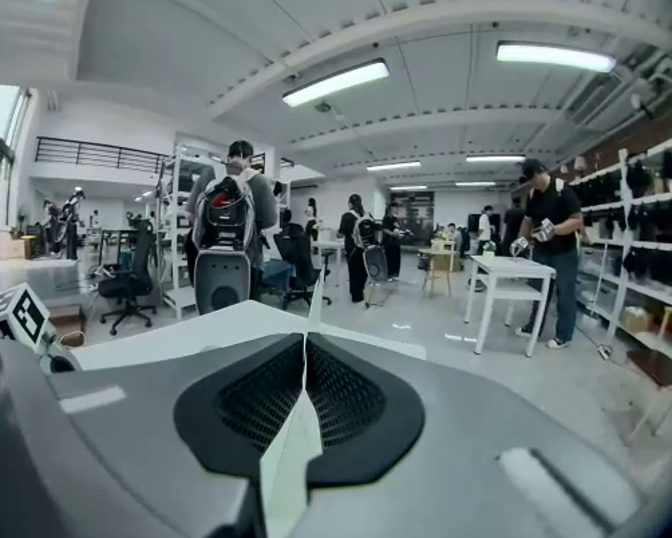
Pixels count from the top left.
Distance of the spot at pixel column 384, row 147 from camera < 7 m? Answer yes or no.
=> yes
Distance of the spot at pixel column 445, row 190 from camera < 7.2 m? Answer yes or no.
=> yes
Distance of the spot at pixel column 238, row 93 from camera < 3 m? Answer yes or no.
=> yes
Distance of the spot at pixel column 426, row 123 from camera < 5 m? Answer yes or no.
=> yes
